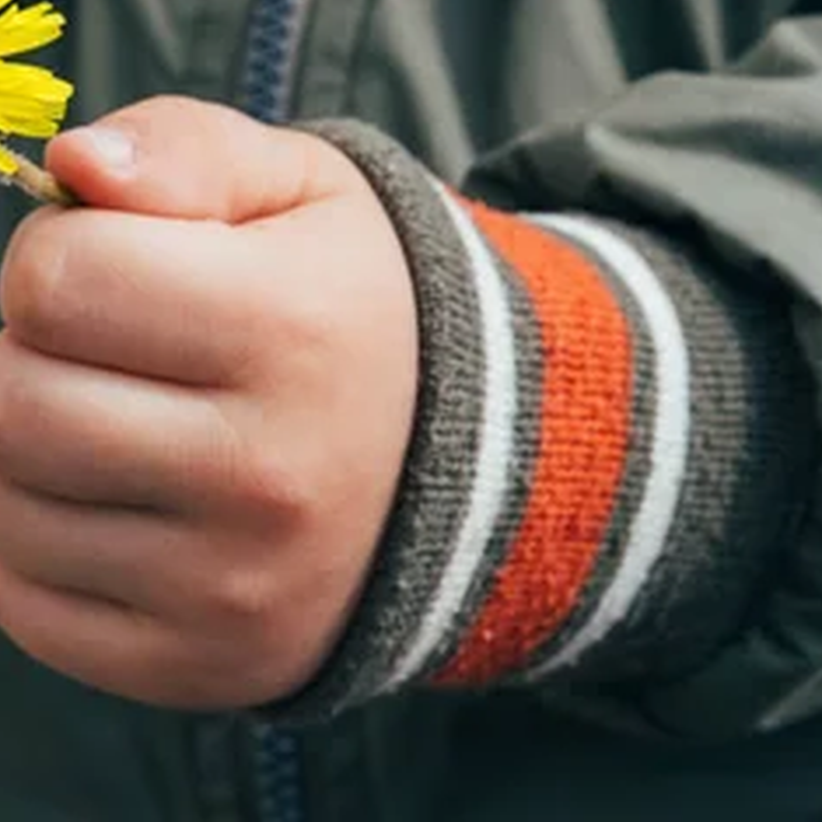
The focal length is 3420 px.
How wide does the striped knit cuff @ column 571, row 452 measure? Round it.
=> 6cm
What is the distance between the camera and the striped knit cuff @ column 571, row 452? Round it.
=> 41cm
